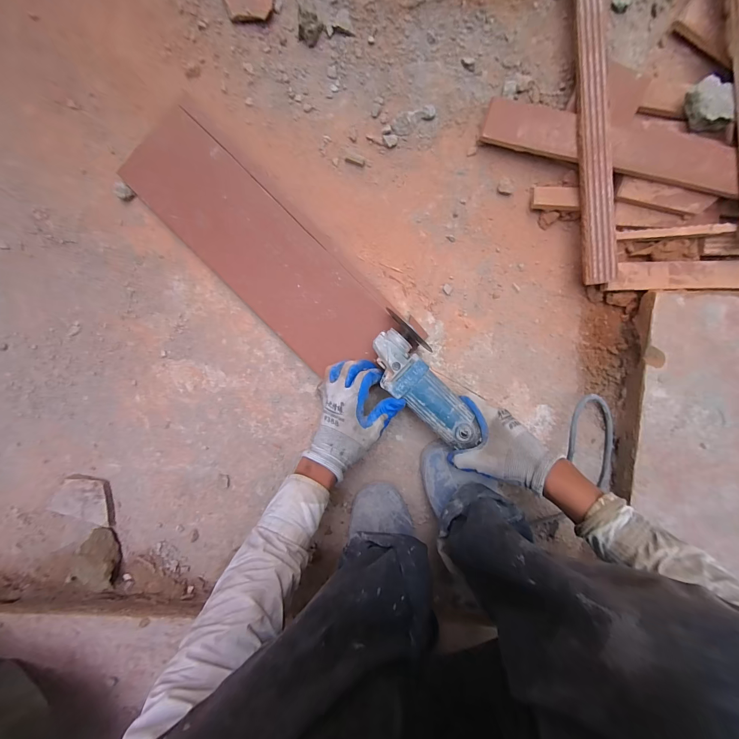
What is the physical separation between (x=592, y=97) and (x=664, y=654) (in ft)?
1.878

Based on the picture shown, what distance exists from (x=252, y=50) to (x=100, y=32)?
0.754ft

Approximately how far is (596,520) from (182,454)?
1.898ft

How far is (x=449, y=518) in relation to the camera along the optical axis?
1.420ft

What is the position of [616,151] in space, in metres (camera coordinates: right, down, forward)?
(0.326, -0.289, 0.430)

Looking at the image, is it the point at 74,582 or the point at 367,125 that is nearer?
the point at 367,125

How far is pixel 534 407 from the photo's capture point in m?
0.513

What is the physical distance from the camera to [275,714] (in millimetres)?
165

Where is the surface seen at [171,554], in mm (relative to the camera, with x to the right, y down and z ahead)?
(-330, 308, 542)

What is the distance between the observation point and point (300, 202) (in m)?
0.481

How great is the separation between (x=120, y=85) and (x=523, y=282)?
0.668 meters

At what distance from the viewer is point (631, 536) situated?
0.328m

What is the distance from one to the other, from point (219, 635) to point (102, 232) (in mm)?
569

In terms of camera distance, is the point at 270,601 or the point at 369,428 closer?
the point at 270,601

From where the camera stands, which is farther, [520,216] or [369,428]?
[520,216]

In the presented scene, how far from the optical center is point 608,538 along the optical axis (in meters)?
0.337

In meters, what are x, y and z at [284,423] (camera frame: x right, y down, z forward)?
(-0.137, 0.087, 0.522)

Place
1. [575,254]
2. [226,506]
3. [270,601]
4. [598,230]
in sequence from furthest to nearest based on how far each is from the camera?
[226,506] → [575,254] → [598,230] → [270,601]

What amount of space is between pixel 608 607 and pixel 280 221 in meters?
0.523

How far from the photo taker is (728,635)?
0.121m

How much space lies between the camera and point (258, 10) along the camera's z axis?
0.448 metres

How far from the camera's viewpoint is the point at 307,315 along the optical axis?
491mm

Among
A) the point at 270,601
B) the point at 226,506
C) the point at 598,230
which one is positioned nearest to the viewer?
the point at 270,601
